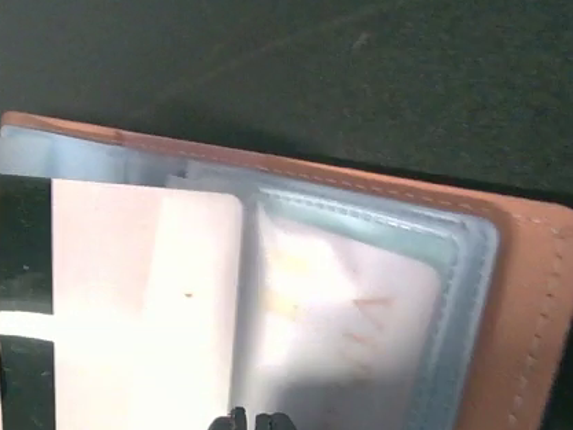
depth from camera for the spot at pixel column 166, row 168 Maybe 12 centimeters.
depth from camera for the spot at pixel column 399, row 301 Maybe 8 centimeters.
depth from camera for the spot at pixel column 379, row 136 Maybe 10 centimeters.
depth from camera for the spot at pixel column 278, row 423 Maybe 8 centimeters.
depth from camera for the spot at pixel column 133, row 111 Maybe 14 centimeters.
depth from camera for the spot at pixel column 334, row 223 Maybe 9 centimeters.
